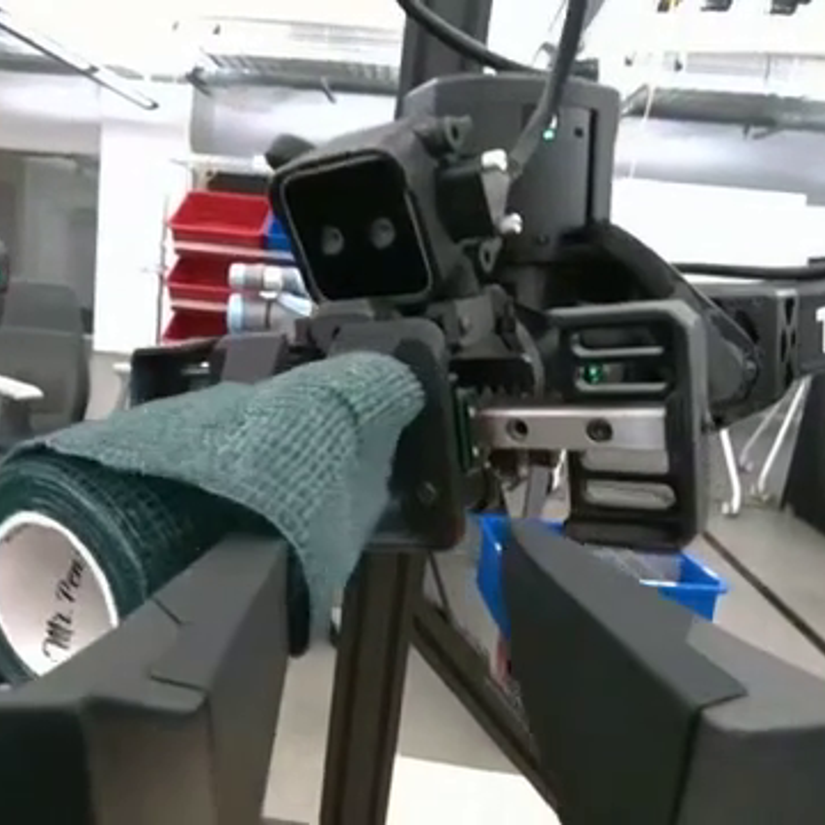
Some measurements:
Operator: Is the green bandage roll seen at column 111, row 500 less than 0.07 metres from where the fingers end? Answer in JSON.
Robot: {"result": true}
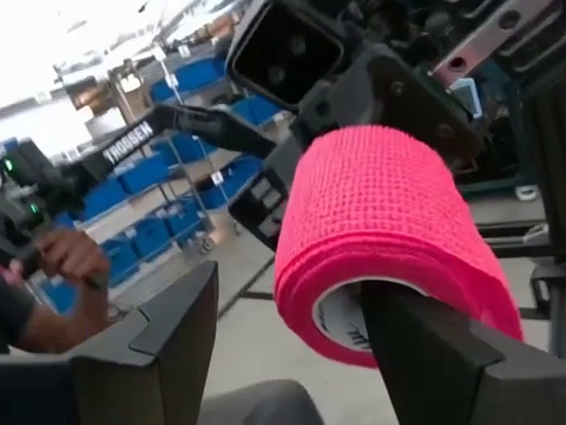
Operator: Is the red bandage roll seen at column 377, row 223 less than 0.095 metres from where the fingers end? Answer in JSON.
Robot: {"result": true}
